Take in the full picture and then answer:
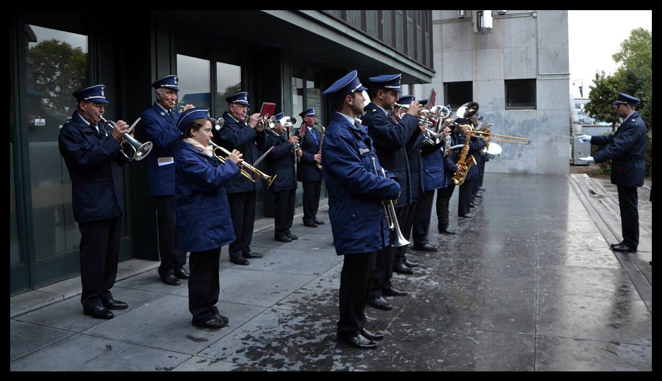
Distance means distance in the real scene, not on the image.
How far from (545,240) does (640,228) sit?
8.83 ft

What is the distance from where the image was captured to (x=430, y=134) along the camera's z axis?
748cm

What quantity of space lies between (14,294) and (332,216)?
3.51 metres

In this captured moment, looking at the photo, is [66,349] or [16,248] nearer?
[66,349]

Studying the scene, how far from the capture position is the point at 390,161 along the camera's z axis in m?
5.45

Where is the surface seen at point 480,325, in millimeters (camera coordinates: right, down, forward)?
(1281, 1155, 4770)

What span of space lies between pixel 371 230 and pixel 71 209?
3862mm

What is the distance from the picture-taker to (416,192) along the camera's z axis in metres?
6.22

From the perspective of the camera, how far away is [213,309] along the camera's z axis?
4.85 m

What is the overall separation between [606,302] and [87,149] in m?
5.05

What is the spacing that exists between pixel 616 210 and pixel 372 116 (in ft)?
31.4

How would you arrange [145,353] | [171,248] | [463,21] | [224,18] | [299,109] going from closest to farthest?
[145,353], [171,248], [224,18], [299,109], [463,21]

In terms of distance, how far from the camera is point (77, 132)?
496 cm

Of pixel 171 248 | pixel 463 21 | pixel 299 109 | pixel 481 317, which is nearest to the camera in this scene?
pixel 481 317

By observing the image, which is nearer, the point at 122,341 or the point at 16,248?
the point at 122,341

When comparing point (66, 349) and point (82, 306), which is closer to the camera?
point (66, 349)

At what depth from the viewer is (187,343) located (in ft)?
14.5

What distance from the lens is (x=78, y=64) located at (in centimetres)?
638

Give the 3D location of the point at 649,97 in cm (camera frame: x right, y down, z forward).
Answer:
(1191, -348, 2086)

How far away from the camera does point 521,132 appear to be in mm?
22125

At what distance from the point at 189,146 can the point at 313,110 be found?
196 inches

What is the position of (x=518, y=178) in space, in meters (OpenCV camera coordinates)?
(6.82, -0.43, 20.25)

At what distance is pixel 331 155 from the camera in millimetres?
4199
